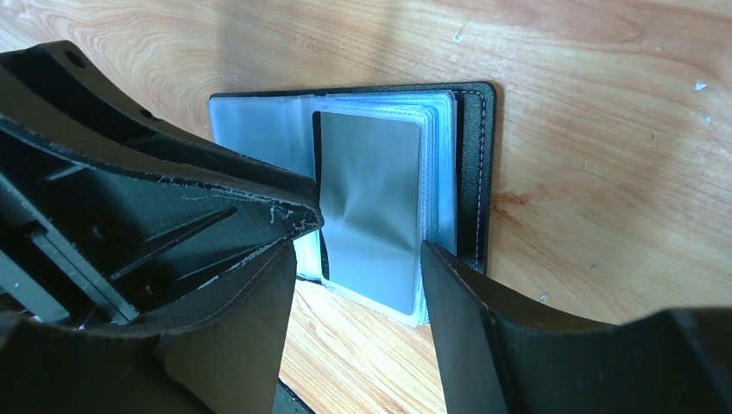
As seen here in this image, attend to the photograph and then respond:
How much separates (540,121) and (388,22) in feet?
0.22

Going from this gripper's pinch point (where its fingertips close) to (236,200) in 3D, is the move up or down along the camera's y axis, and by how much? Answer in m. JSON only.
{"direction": "up", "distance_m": 0.020}

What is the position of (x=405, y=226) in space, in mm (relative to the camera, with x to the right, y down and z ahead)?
(17, 9, 149)

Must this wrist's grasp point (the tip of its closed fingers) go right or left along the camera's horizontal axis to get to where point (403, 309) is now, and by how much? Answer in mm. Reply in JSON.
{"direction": "right", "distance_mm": 24}

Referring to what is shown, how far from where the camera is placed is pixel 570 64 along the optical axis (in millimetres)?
111

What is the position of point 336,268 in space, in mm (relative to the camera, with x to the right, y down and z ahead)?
(-13, 31, 182)

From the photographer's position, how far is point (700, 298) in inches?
4.28

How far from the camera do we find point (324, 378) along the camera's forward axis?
0.24 meters

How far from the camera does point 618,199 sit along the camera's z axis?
4.47 inches

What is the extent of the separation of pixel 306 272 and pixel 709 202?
0.540 ft

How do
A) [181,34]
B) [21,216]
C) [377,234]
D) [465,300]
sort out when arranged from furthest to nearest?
[181,34]
[377,234]
[21,216]
[465,300]

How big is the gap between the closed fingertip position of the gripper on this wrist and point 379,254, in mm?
19

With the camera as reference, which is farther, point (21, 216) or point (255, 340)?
point (21, 216)

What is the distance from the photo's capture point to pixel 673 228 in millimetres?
107

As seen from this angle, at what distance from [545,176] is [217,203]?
0.12 meters

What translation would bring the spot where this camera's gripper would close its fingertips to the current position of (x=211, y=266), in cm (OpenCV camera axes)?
(-5.7, 0.8, 0.6)

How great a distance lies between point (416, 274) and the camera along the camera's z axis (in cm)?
15.3

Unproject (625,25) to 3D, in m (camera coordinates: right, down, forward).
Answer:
(0.072, -0.049, 0.101)

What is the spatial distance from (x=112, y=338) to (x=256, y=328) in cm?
5.1

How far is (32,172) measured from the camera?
116 mm

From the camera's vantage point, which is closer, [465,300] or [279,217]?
[465,300]

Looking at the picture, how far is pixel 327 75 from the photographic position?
0.540ft

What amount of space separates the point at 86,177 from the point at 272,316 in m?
0.08

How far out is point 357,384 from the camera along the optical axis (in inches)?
8.61

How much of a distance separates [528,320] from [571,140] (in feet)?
0.24

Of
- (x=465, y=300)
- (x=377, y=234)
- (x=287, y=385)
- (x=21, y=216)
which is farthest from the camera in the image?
(x=287, y=385)

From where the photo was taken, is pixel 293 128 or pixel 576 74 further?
pixel 293 128
